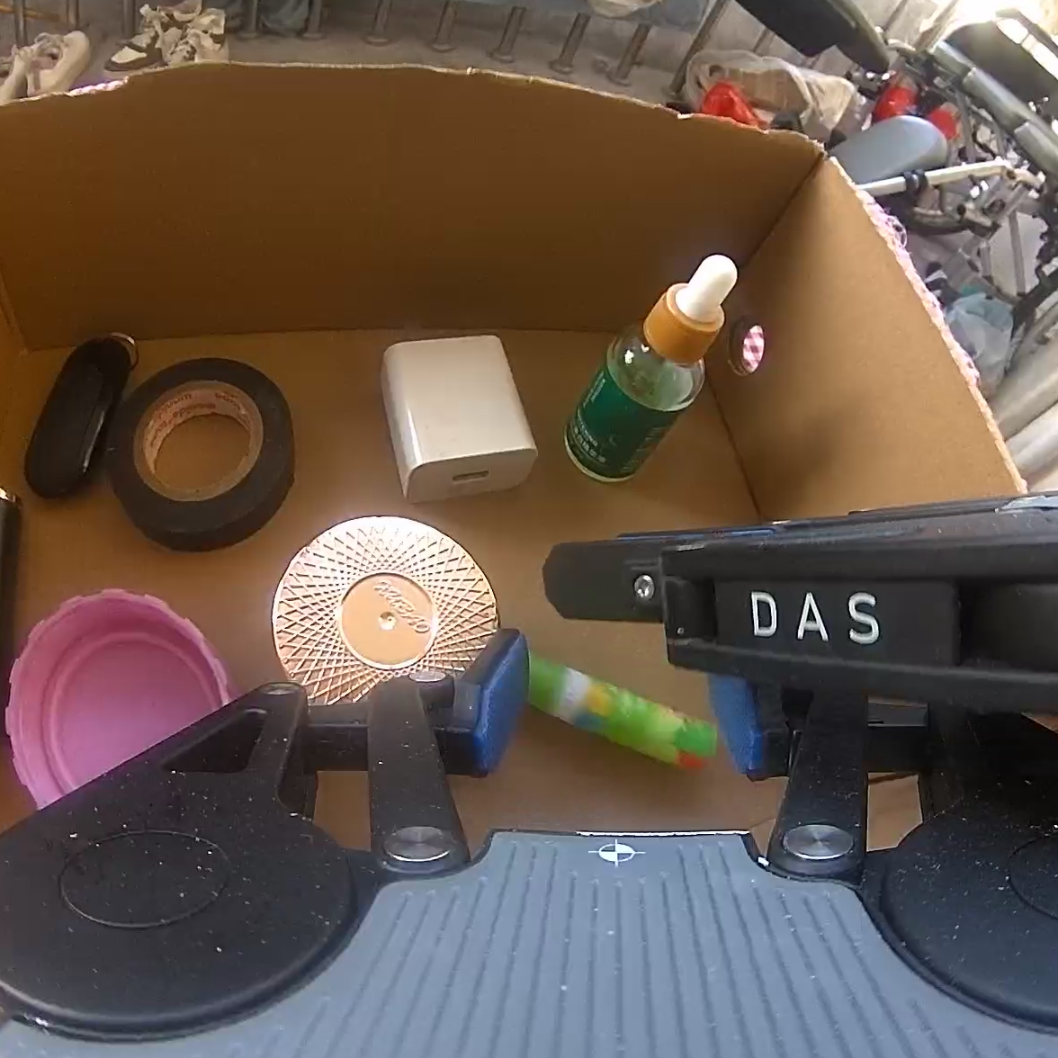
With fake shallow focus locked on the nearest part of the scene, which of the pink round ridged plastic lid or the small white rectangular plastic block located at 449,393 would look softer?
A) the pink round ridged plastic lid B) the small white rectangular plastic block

B

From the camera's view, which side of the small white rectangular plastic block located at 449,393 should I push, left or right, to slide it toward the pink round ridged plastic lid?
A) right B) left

A

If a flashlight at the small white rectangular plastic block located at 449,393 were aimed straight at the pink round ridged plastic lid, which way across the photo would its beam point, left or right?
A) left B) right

A

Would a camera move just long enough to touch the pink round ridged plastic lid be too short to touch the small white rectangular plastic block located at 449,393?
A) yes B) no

A

